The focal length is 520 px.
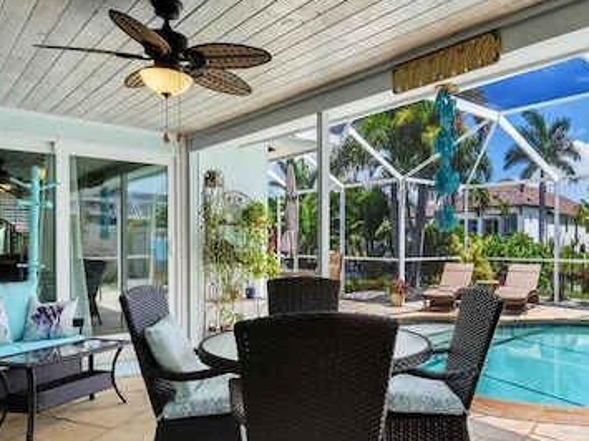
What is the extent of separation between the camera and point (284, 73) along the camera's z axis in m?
4.06

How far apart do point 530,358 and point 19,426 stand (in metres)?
5.20

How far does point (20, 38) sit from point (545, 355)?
20.0ft

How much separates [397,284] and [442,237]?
3042 mm

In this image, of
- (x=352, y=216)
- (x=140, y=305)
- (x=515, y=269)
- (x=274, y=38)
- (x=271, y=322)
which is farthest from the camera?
(x=352, y=216)

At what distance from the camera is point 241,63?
299 cm

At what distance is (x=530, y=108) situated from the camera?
271 inches

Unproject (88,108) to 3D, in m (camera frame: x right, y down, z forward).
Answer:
(-1.94, -1.08, 5.54)

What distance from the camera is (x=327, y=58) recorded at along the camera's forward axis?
368 cm

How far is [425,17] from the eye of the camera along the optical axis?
9.53 ft

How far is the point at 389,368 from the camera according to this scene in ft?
5.64

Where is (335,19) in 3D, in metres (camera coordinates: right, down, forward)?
(0.25, -1.14, 3.00)

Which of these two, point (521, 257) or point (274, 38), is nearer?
point (274, 38)

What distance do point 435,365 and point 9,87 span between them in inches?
191

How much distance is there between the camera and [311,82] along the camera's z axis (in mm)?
4258

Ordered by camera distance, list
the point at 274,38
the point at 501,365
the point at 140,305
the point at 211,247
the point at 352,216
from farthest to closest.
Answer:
the point at 352,216 > the point at 211,247 > the point at 501,365 > the point at 274,38 > the point at 140,305

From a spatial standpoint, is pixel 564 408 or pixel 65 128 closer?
pixel 564 408

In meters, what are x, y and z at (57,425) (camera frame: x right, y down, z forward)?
(-1.63, 1.45, 3.93)

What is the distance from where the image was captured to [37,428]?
3.88 metres

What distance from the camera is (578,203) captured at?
9.94 m

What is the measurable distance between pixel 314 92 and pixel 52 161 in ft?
10.4

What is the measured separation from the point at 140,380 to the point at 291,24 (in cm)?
351

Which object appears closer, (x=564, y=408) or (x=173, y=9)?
(x=173, y=9)
